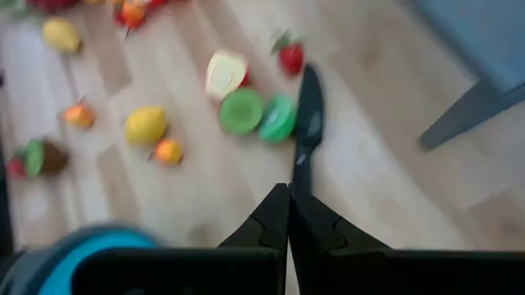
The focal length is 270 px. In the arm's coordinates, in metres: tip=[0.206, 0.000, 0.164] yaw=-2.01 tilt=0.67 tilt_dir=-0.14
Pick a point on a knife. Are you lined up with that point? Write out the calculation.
Knife: pixel (308, 122)
Going straight down, the gripper lands at: (312, 211)
Offset right in the image ≈ 0.001 m
Offset up in the image ≈ 0.094 m
Image right, in the arm's axes = (cos(yaw), sin(yaw)) = (cos(-2.01), sin(-2.01)) = (-0.425, -0.905)
Image up, in the arm's axes = (-sin(yaw), cos(yaw)) = (0.905, -0.425)
Move = offset right × image right + offset up × image up = 0.001 × (-0.425, -0.905) + 0.094 × (0.905, -0.425) = (0.085, -0.041) m
New position = tip + move = (0.206, 0.000) + (0.085, -0.041) = (0.291, -0.041) m
Length of the move = √(0.085² + (-0.041)²) = 0.094 m
Lined up (within 0.02 m)? 0.094 ≥ 0.02, so no
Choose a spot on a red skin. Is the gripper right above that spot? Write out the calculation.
Red skin: pixel (292, 52)
Going straight down, the gripper lands at: (312, 211)
Offset right in the image ≈ -0.013 m
Offset up in the image ≈ 0.173 m
Image right, in the arm's axes = (cos(yaw), sin(yaw)) = (cos(-2.01), sin(-2.01)) = (-0.425, -0.905)
Image up, in the arm's axes = (-sin(yaw), cos(yaw)) = (0.905, -0.425)
Move = offset right × image right + offset up × image up = -0.013 × (-0.425, -0.905) + 0.173 × (0.905, -0.425) = (0.162, -0.062) m
New position = tip + move = (0.206, 0.000) + (0.162, -0.062) = (0.368, -0.062) m
Length of the move = √(0.162² + (-0.062)²) = 0.173 m
Lined up (within 0.02 m)? 0.173 ≥ 0.02, so no
